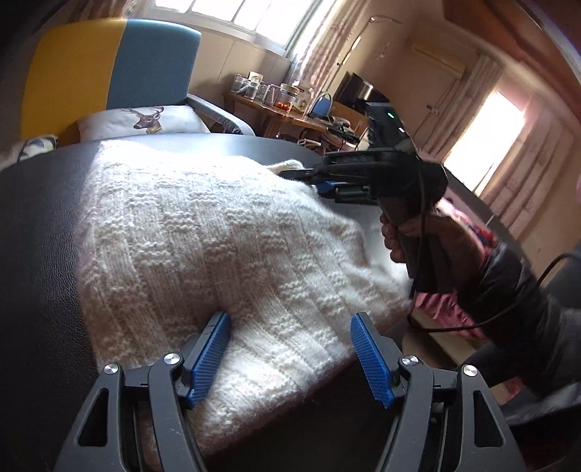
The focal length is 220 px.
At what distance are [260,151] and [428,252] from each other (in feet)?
1.41

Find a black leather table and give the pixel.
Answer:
[33, 225]

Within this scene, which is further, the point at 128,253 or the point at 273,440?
the point at 273,440

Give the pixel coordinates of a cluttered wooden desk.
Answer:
(291, 109)

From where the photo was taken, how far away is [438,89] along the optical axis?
5.680 ft

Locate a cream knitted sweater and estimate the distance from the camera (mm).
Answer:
(203, 240), 111 mm

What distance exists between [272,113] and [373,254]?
95.2 centimetres

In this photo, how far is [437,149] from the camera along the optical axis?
2.07m

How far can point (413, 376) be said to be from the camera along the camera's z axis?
2.49 inches

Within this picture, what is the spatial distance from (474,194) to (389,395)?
9.701ft

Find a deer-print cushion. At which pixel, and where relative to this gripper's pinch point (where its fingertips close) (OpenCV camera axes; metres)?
(145,118), offset (-0.488, -0.497, 0.409)

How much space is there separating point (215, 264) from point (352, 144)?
6.145 ft

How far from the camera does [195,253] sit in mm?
108

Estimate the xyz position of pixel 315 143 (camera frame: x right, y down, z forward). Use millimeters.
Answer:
(152, -645, 1186)

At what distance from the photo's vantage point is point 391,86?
80.01 inches

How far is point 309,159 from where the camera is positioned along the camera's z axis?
0.61 meters

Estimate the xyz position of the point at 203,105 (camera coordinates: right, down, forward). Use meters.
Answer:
(-0.348, -0.599, 0.709)

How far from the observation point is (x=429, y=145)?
2124 mm

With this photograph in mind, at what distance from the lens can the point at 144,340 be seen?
0.283ft

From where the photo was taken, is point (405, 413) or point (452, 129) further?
point (452, 129)

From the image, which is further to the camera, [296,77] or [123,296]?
[296,77]
